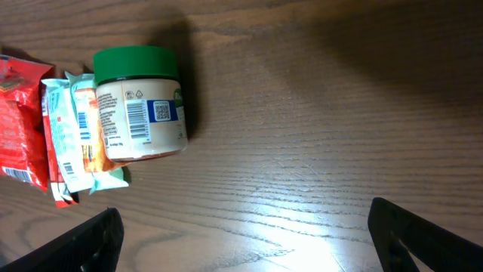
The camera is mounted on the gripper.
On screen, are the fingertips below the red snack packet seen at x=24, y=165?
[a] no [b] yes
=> [b]
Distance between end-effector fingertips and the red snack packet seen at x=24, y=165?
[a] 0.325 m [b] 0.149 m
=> [a]
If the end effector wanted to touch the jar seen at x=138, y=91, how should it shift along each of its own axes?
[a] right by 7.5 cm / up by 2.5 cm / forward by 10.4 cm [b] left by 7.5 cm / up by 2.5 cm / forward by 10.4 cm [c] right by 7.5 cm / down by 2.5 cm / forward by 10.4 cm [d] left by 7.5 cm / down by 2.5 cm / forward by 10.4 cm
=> [b]
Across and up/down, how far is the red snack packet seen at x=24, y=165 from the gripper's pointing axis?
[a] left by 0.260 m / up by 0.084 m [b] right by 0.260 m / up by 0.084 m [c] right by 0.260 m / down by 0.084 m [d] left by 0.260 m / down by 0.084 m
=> [d]
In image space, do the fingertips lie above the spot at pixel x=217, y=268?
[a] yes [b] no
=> [a]
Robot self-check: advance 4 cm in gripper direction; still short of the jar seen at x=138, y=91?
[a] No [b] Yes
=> [b]
